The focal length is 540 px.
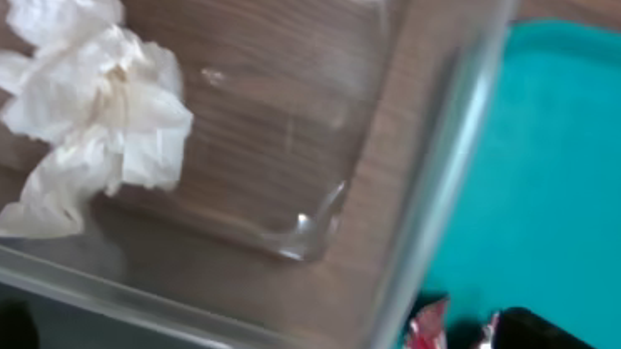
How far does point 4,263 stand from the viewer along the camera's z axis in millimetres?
186

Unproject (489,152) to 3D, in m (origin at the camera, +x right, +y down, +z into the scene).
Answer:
(0.094, -0.012, 0.293)

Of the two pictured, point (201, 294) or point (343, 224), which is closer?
point (201, 294)

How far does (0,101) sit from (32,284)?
0.438 ft

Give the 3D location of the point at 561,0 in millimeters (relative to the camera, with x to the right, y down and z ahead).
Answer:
(130, -91, 287)

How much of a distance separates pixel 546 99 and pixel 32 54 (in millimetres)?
270

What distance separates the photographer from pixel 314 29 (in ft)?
0.914

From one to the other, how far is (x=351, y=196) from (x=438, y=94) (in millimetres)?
70

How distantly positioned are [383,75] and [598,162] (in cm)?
12.3

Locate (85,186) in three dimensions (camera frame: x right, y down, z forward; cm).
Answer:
(-10.1, 0.5, 23.8)

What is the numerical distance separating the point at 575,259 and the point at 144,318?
22.8 centimetres

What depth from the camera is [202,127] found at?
0.920 ft

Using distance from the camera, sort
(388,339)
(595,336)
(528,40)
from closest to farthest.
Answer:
(388,339) < (528,40) < (595,336)

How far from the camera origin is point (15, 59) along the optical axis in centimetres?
23.7

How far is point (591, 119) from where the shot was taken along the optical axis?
0.294 metres

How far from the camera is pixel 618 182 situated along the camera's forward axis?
11.77 inches

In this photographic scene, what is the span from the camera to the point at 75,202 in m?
0.241

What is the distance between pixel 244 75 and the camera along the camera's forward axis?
279 millimetres

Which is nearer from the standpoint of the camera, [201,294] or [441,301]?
[201,294]

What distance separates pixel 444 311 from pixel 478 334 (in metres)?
0.027

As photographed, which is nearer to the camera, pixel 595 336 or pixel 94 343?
pixel 94 343

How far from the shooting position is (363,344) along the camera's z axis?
0.202 m

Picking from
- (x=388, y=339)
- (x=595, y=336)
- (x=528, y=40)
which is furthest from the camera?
(x=595, y=336)
